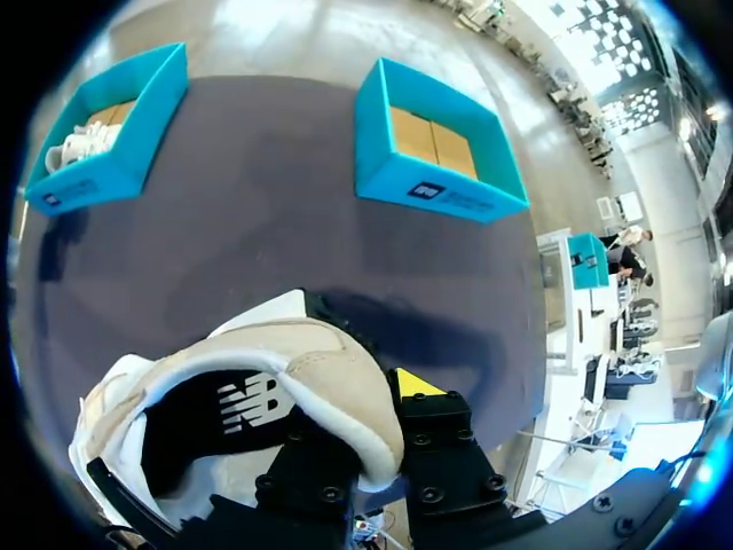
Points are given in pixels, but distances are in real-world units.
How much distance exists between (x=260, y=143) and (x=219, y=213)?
0.155 meters

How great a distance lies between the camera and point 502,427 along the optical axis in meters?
0.536

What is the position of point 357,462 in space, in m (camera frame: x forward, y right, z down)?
(0.062, -0.008, 0.058)

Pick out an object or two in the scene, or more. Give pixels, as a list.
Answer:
- shoe [258, 384]

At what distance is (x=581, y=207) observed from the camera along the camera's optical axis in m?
3.507

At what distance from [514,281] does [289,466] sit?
0.699 metres

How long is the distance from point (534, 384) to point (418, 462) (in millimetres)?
803

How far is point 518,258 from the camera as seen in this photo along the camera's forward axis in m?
0.643

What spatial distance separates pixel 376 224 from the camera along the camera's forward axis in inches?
17.14

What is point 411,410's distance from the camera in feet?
0.268

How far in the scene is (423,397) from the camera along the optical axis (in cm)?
9.1

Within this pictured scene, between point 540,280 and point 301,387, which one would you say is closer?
point 301,387

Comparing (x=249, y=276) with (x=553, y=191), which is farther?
(x=553, y=191)

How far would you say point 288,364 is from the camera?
0.228ft

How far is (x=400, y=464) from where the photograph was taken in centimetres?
6.6

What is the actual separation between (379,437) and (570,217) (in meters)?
4.611

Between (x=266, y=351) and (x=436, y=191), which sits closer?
(x=266, y=351)

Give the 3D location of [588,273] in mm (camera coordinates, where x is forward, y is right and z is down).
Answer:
(903, 1053, -42)
